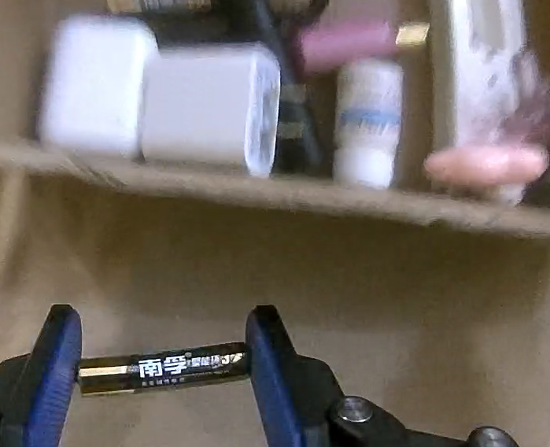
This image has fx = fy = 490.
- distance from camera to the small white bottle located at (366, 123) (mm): 177
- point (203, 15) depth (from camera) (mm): 177
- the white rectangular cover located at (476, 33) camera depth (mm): 190
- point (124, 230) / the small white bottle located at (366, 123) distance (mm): 96
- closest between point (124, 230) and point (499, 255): point (124, 230)
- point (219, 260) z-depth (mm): 170
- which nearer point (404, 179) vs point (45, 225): point (45, 225)
